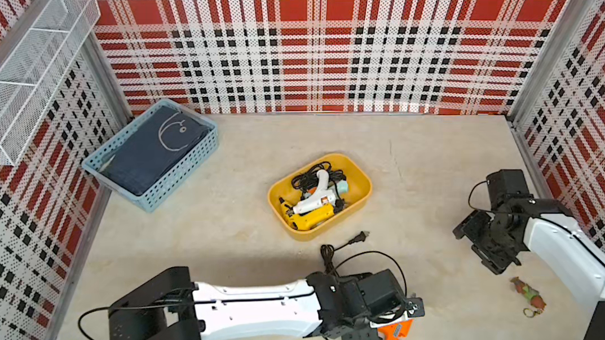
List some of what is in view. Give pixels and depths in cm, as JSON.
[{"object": "dark blue folded cloth", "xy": [168, 133], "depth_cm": 109.3}]
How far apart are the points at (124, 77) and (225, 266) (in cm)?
63.3
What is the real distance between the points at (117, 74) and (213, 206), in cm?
47.5
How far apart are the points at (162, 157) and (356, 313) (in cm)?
68.2
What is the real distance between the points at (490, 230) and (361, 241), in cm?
31.5
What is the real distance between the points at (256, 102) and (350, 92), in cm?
29.0
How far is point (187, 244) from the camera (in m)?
0.981
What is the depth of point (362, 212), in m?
1.029
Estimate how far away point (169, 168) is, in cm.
101.2
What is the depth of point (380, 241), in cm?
97.6
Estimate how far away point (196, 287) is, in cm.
47.3
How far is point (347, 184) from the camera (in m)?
1.033
